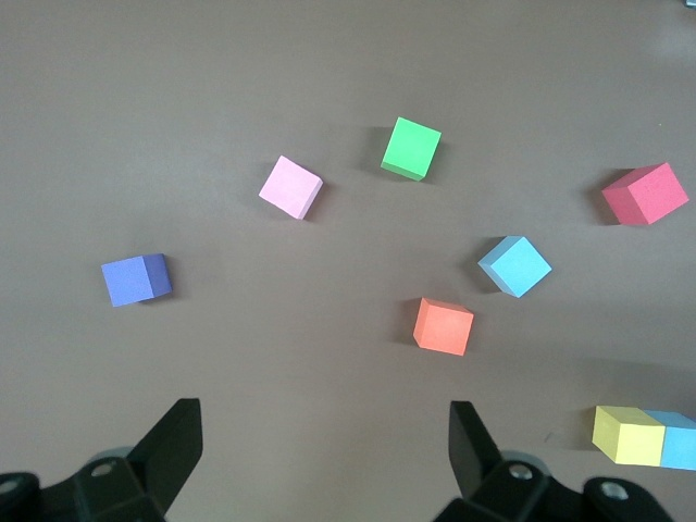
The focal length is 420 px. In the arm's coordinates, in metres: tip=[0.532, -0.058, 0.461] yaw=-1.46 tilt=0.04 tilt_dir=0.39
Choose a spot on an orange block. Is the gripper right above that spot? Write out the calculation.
Orange block: at (445, 327)
Spot straight below the gripper: (348, 290)
Error right in the image ≈ 0.132 m
Error up in the image ≈ -0.047 m
Image right, in the arm's axes = (cos(yaw), sin(yaw)) = (cos(-1.46), sin(-1.46)) = (0.111, -0.994)
Image up, in the arm's axes = (-sin(yaw), cos(yaw)) = (0.994, 0.111)
Move = error right × image right + error up × image up = 0.132 × (0.111, -0.994) + (-0.047) × (0.994, 0.111) = (-0.032, -0.136) m
Target = tip + move = (0.532, -0.058) + (-0.032, -0.136) = (0.500, -0.194) m
Length of the move = √((-0.032)² + (-0.136)²) = 0.140 m
Lined up (within 0.02 m)? 0.140 ≥ 0.02, so no
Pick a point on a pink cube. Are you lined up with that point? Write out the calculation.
Pink cube: at (290, 188)
Spot straight below the gripper: (348, 290)
Error right in the image ≈ -0.072 m
Error up in the image ≈ 0.145 m
Image right, in the arm's axes = (cos(yaw), sin(yaw)) = (cos(-1.46), sin(-1.46)) = (0.111, -0.994)
Image up, in the arm's axes = (-sin(yaw), cos(yaw)) = (0.994, 0.111)
Move = error right × image right + error up × image up = -0.072 × (0.111, -0.994) + 0.145 × (0.994, 0.111) = (0.136, 0.088) m
Target = tip + move = (0.532, -0.058) + (0.136, 0.088) = (0.668, 0.030) m
Length of the move = √(0.136² + 0.088²) = 0.162 m
Lined up (within 0.02 m)? 0.162 ≥ 0.02, so no
